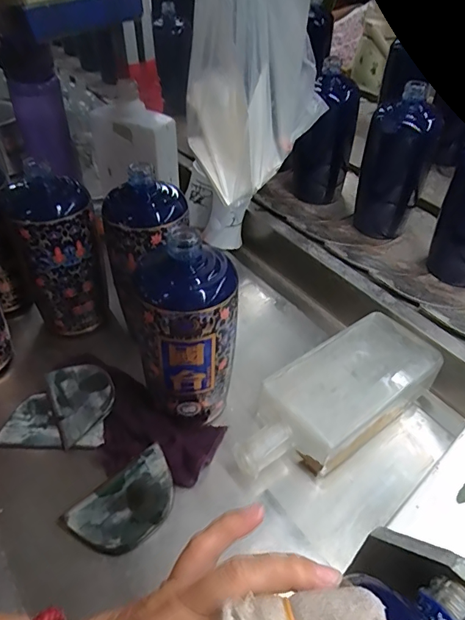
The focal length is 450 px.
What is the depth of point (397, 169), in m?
0.553
